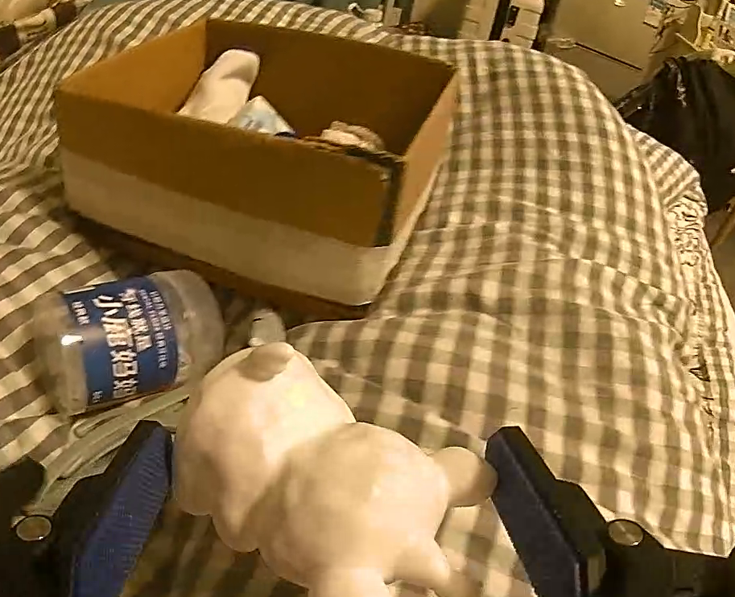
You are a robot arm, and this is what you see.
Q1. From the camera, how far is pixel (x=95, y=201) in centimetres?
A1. 27.3 centimetres

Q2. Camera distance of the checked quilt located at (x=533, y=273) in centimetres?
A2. 27.8 centimetres

